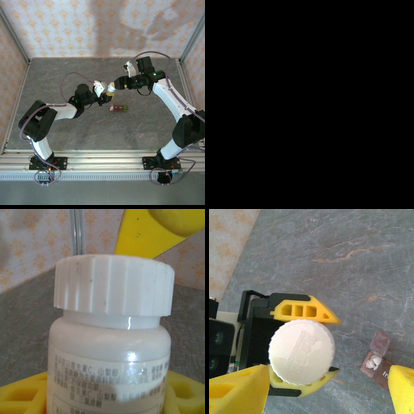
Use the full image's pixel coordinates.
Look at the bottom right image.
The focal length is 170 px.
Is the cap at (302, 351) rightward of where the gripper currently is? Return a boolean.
false
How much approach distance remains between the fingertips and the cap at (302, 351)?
~13 mm
